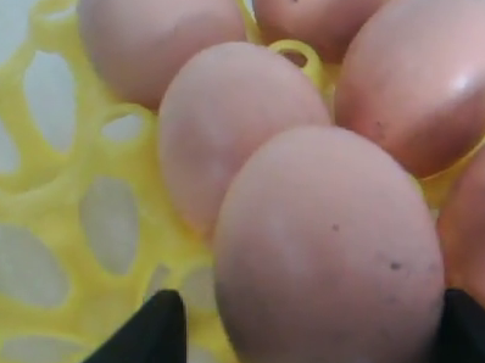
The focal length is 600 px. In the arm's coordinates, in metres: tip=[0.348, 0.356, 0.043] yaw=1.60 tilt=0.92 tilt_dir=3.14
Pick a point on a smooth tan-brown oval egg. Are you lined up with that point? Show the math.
Smooth tan-brown oval egg: at (330, 264)
Going straight down, the gripper lands at: (311, 333)
Error right in the picture ≈ 0.001 m
Error up in the picture ≈ 0.000 m
Picture right, in the arm's axes = (cos(yaw), sin(yaw)) = (cos(1.60), sin(1.60)) = (-0.029, 1.000)
Picture up, in the arm's axes = (-sin(yaw), cos(yaw)) = (-1.000, -0.029)
Move = error right * picture right + error up * picture up = 0.001 * (-0.029, 1.000) + 0.000 * (-1.000, -0.029) = (0.000, 0.001) m
New position = tip + move = (0.348, 0.356) + (0.000, 0.001) = (0.348, 0.357) m
Length of the move = sqrt(0.000^2 + 0.001^2) = 0.001 m
Lined up (within 0.02 m)? 0.001 < 0.02, so yes
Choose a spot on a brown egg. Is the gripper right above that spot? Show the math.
Brown egg: at (428, 67)
Going straight down, the gripper lands at: (311, 333)
Error right in the picture ≈ 0.026 m
Error up in the picture ≈ 0.054 m
Picture right, in the arm's axes = (cos(yaw), sin(yaw)) = (cos(1.60), sin(1.60)) = (-0.029, 1.000)
Picture up, in the arm's axes = (-sin(yaw), cos(yaw)) = (-1.000, -0.029)
Move = error right * picture right + error up * picture up = 0.026 * (-0.029, 1.000) + 0.054 * (-1.000, -0.029) = (-0.055, 0.024) m
New position = tip + move = (0.348, 0.356) + (-0.055, 0.024) = (0.293, 0.380) m
Length of the move = sqrt((-0.055)^2 + 0.024^2) = 0.060 m
Lined up (within 0.02 m)? 0.060 >= 0.02, so no
